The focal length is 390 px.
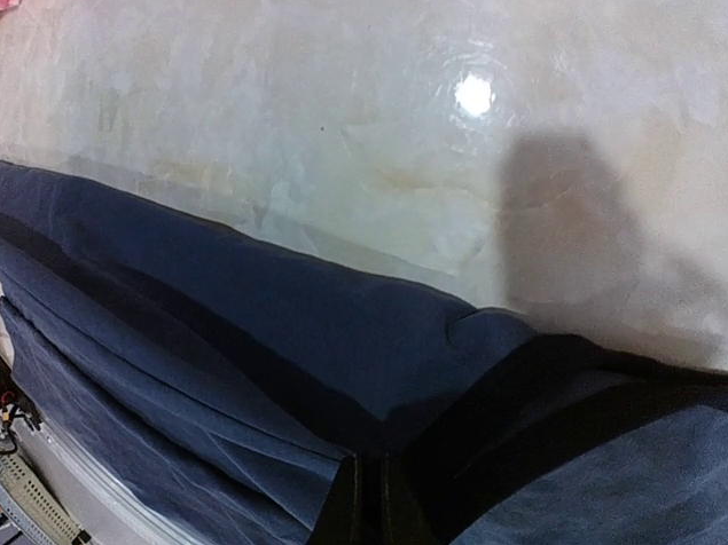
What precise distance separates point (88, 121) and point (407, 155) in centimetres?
18.5

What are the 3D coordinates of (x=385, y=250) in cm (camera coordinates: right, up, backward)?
(0.7, 0.8, -13.3)

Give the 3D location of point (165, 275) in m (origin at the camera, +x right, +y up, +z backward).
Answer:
(-0.095, -0.001, -0.170)

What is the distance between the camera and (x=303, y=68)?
0.12 meters

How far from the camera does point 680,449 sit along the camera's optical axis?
0.11 m

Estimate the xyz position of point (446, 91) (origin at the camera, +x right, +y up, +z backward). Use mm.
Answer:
(25, 56, -109)

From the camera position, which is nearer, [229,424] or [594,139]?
[594,139]

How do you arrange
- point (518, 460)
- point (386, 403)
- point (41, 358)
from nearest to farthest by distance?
point (518, 460), point (386, 403), point (41, 358)

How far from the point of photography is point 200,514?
0.24 metres

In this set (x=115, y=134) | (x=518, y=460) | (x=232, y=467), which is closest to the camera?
(x=518, y=460)

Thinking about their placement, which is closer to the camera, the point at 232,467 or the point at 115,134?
the point at 115,134

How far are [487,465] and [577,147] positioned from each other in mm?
107

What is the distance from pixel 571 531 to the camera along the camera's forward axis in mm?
135

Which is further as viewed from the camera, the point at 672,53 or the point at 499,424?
the point at 499,424

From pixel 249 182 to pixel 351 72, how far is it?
2.26 inches

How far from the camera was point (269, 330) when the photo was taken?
0.508 ft

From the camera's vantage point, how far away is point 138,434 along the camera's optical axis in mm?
230

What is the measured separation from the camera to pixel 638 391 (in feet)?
0.34

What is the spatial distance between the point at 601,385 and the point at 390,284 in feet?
0.27

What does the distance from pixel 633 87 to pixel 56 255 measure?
307 mm

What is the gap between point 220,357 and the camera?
157 mm

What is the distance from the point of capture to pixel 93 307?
0.600 feet

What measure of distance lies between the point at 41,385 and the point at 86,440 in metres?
0.08
